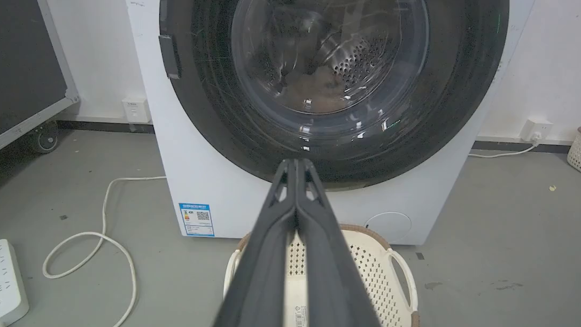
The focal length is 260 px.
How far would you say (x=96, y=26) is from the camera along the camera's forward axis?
2.954ft

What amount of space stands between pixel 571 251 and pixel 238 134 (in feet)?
3.135

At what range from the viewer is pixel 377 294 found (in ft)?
1.734

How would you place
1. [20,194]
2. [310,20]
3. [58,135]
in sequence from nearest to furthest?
[310,20] < [20,194] < [58,135]

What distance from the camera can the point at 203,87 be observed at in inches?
16.32

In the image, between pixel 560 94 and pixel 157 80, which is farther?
pixel 560 94

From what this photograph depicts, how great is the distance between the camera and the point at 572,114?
1.012m

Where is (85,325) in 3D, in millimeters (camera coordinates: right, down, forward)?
(-401, 318, 517)

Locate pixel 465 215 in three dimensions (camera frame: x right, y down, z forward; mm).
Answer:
(547, 163, 795)

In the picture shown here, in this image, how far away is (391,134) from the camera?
17.00 inches

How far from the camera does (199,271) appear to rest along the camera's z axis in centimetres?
61.8

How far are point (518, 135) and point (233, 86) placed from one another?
49.87 inches

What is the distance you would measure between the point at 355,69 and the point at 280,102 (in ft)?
0.483

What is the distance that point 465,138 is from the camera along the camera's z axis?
1.555ft

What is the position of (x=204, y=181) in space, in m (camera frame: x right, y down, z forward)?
(-0.179, 0.038, 0.555)

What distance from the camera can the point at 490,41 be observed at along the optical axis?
33.0 centimetres

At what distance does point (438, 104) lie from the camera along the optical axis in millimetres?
390

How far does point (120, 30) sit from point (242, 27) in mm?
780

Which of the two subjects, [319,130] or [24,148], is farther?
[24,148]

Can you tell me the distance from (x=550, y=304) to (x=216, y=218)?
0.798 metres

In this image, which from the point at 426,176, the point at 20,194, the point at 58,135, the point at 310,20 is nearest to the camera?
the point at 310,20

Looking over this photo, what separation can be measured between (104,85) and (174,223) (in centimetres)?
70.3

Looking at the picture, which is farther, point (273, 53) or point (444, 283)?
point (444, 283)
